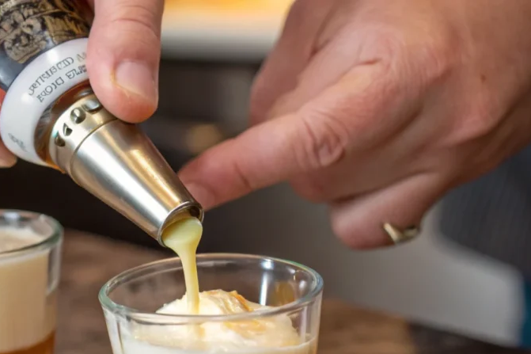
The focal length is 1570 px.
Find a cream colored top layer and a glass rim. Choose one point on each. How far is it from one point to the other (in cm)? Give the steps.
Cream colored top layer: at (216, 352), depth ≈ 34.3 cm
Glass rim: at (204, 317), depth ≈ 34.1 cm
Gap in the image plane ≈ 0.8 cm
Depth gap = 34.3 - 34.1 = 0.2 cm
Straight-line distance = √(gap in the image plane² + depth gap²) = √(0.8² + 0.2²) = 0.8 cm
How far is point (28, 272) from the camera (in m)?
0.400
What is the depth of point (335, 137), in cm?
41.0
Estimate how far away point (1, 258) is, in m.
0.395
